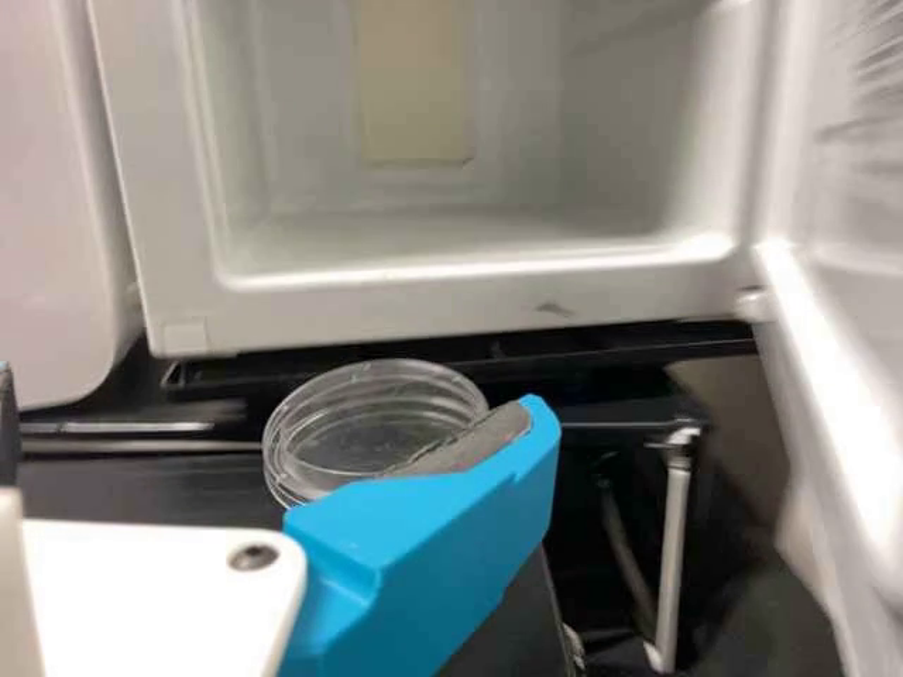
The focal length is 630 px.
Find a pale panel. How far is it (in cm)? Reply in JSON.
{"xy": [414, 82], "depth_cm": 54.8}
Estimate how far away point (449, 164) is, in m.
0.574
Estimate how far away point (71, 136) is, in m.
0.303
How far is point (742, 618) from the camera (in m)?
0.352
